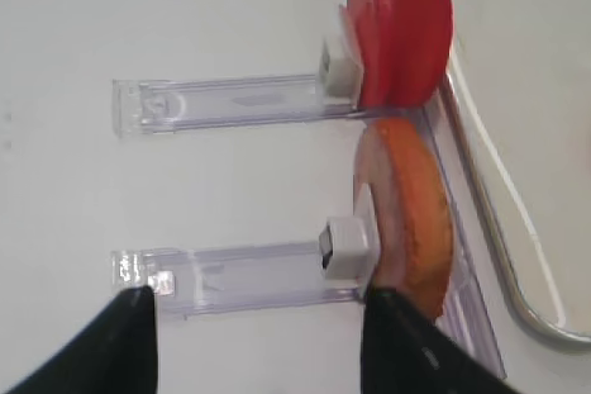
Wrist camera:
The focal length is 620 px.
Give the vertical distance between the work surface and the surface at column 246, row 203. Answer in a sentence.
Its height is 0.0cm.
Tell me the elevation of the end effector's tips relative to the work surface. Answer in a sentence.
The drop is 19.0cm.
